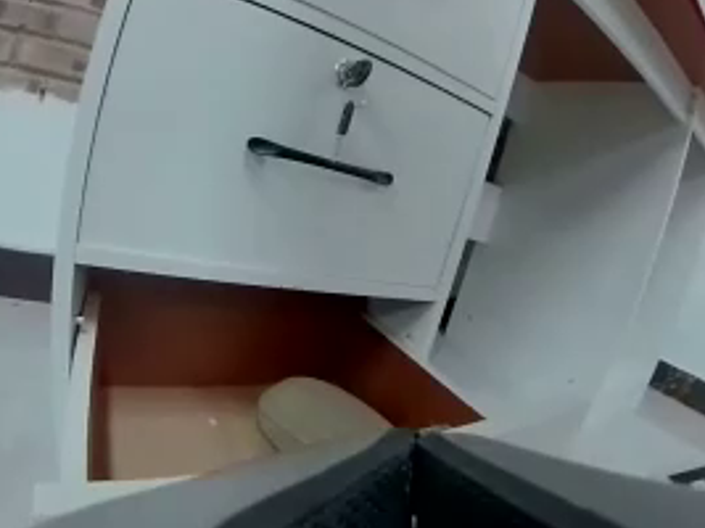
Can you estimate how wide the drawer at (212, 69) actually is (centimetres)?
18 cm

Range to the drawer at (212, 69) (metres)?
0.23 m

